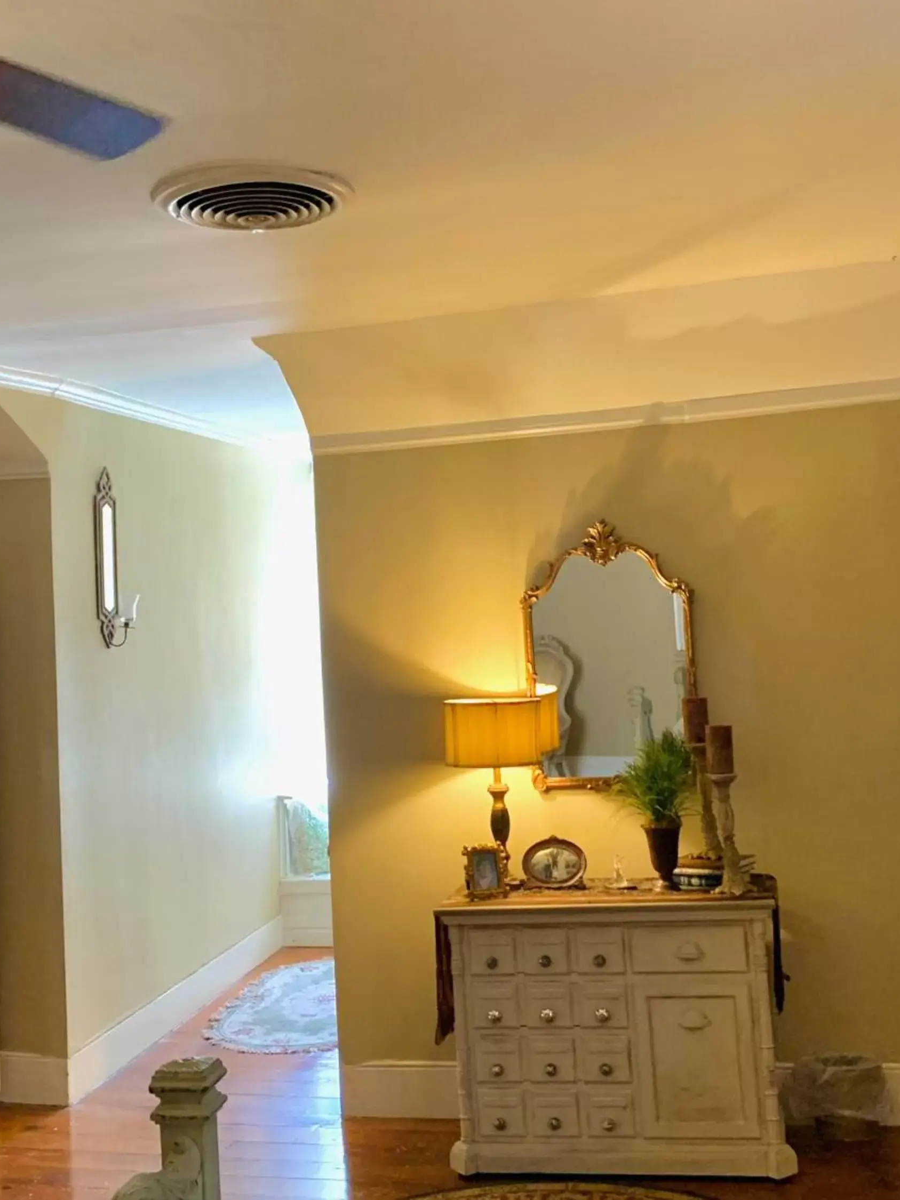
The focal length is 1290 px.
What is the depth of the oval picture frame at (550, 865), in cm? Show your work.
Endpoints: (521, 862), (587, 862)
Real size ≈ 20.7 cm
Size in the image = 587 - 521 = 66 px
Distance from the camera = focal length × real size / size in the image = 1290 × 20.7 / 66 = 404.6 cm
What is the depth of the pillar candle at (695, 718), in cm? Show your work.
Endpoints: (694, 695), (694, 746)
Real size ≈ 15.6 cm
Size in the image = 746 - 695 = 51 px
Distance from the camera = focal length × real size / size in the image = 1290 × 15.6 / 51 = 394.6 cm
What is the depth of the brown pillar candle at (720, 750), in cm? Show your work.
Endpoints: (720, 724), (720, 775)
Real size ≈ 14.8 cm
Size in the image = 775 - 724 = 51 px
Distance from the camera = focal length × real size / size in the image = 1290 × 14.8 / 51 = 374.4 cm
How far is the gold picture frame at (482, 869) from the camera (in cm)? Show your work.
Endpoints: (484, 845), (484, 899)
Real size ≈ 16.6 cm
Size in the image = 899 - 845 = 54 px
Distance from the camera = focal length × real size / size in the image = 1290 × 16.6 / 54 = 396.6 cm
